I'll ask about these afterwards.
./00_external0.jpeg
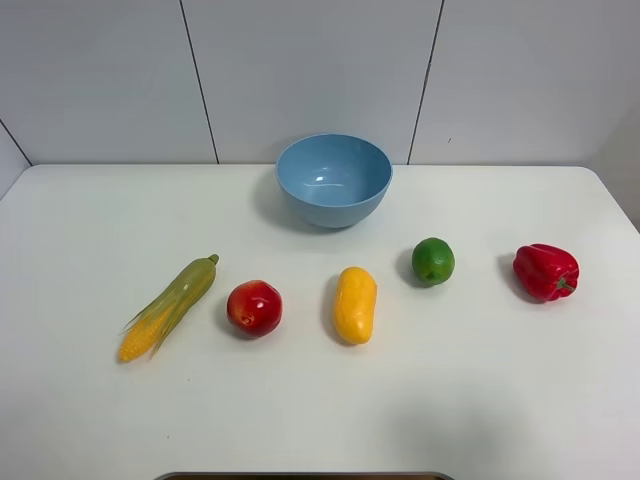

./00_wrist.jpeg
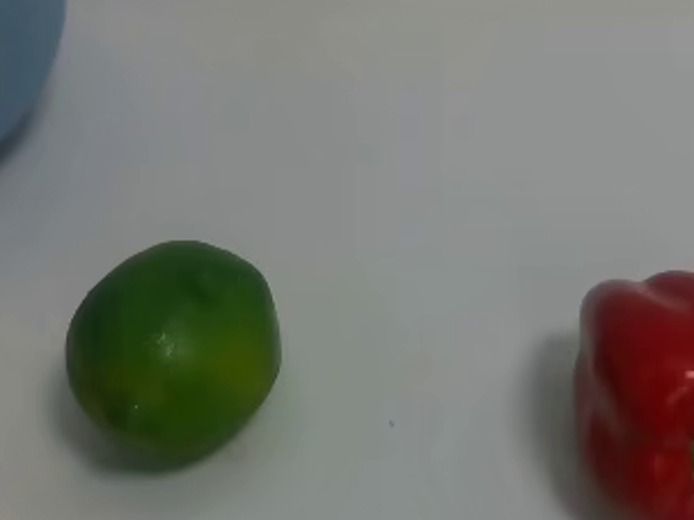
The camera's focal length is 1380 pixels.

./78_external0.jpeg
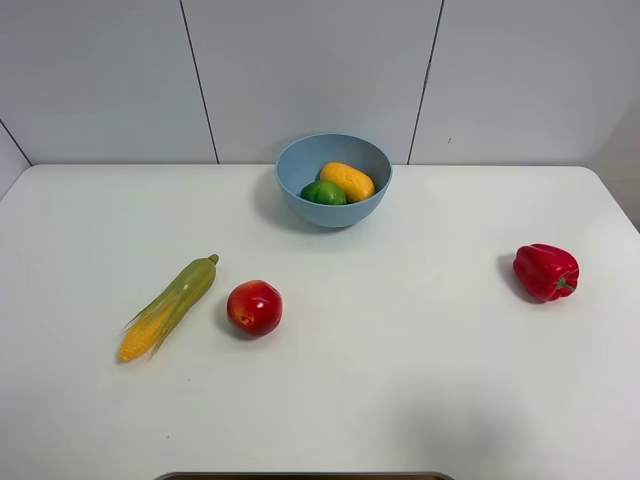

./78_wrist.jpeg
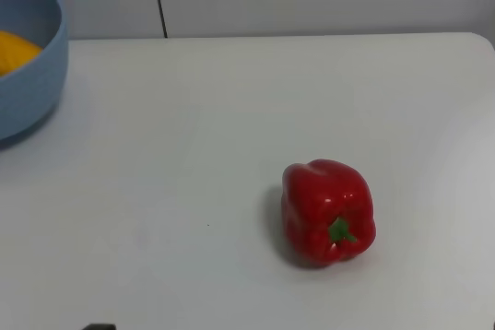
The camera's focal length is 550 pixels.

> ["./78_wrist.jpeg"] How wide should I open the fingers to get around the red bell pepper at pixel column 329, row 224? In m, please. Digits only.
0.075
